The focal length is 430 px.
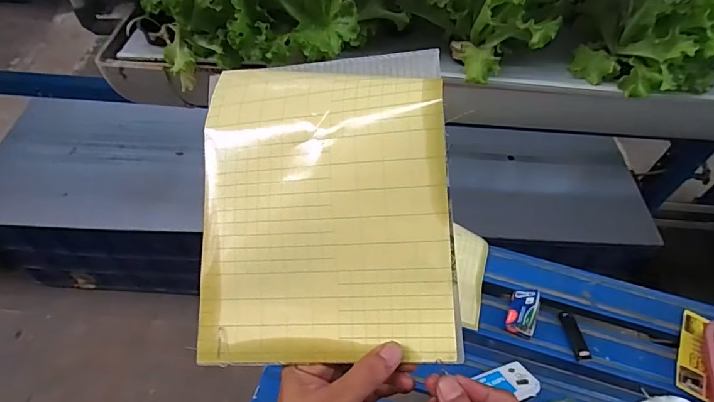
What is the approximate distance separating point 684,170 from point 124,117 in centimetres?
180.4

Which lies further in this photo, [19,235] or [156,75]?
[19,235]

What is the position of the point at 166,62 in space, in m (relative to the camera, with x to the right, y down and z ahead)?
(-0.291, -0.211, 0.658)

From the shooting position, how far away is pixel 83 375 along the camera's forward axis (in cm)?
136.3

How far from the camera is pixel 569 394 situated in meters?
0.632

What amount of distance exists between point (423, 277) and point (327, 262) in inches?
2.87

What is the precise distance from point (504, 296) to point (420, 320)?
457mm

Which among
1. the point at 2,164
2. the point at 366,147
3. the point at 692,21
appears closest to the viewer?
the point at 366,147

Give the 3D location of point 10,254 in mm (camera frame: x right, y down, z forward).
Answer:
(-1097, 170, 1369)

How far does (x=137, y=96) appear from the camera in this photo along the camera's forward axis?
2.359 ft

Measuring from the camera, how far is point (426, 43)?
73.4cm

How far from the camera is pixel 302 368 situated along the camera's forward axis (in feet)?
1.060

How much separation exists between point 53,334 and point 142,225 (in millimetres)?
479

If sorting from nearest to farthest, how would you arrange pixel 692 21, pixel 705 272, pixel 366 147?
pixel 366 147 < pixel 692 21 < pixel 705 272

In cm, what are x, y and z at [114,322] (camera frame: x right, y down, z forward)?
(-82.2, 41.3, 146.5)

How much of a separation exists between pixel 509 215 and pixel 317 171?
1.080m

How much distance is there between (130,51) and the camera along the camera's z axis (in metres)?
0.673

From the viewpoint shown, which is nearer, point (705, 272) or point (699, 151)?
point (699, 151)

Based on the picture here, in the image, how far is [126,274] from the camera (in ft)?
4.888

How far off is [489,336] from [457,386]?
0.408 m

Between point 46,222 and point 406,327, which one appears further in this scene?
point 46,222

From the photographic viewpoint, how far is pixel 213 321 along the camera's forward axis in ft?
1.109

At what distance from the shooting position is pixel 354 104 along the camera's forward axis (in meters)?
0.325
